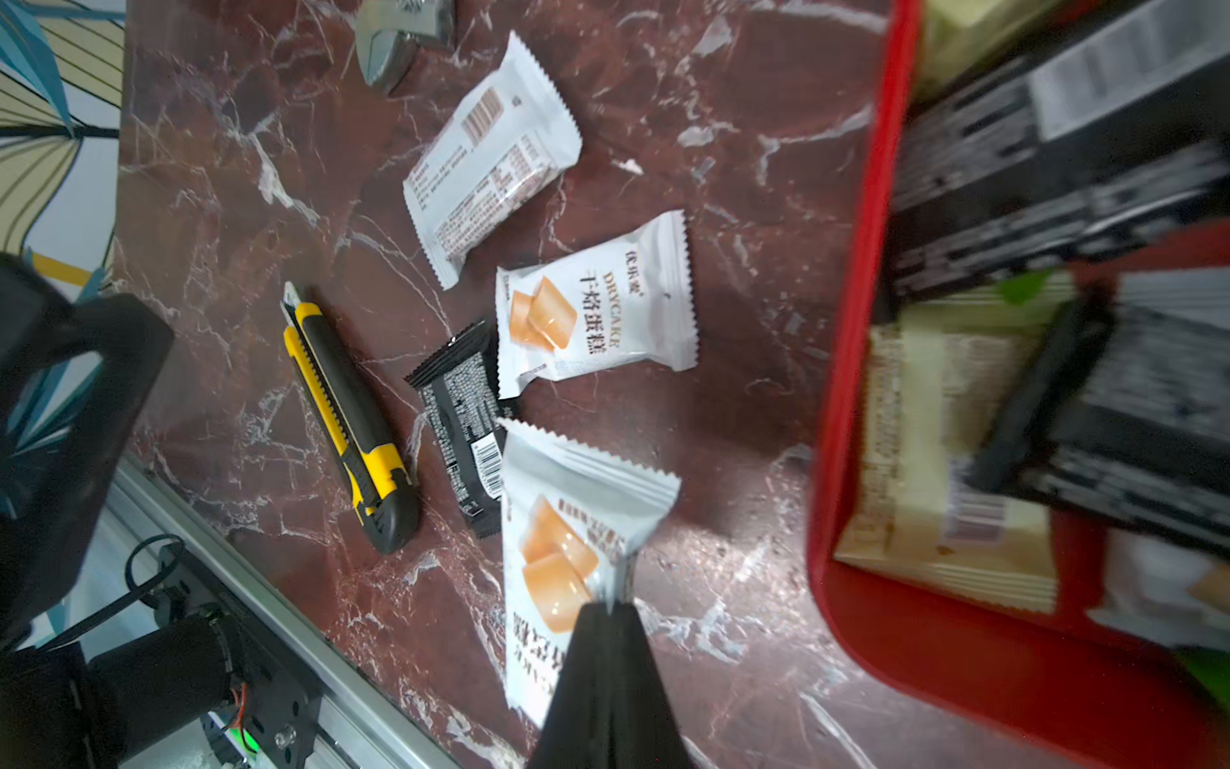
Does the white packet at (x=506, y=142) surpass 9 cm in width? Return JSON. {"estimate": false}
Measure how far the black packet at (x=455, y=380) and the white packet at (x=506, y=142) are from each other. In centimetres, please. No need to be exact. Return JSON. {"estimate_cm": 10}
From the image, estimate how long the white packet at (x=506, y=142) really is. In centimetres, please. No need to be exact. Return JSON. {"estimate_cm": 9}
